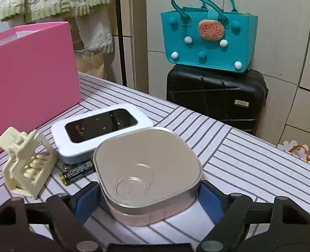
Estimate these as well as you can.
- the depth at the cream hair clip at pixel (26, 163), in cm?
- 15.2 centimeters, roughly.
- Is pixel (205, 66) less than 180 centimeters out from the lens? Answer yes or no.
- Yes
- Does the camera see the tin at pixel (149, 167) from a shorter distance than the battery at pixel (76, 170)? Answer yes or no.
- Yes
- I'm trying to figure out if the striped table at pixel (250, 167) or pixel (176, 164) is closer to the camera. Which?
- The closer one is pixel (176, 164).
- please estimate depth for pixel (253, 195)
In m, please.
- It's 0.158 meters away.
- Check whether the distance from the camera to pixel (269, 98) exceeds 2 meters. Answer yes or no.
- No
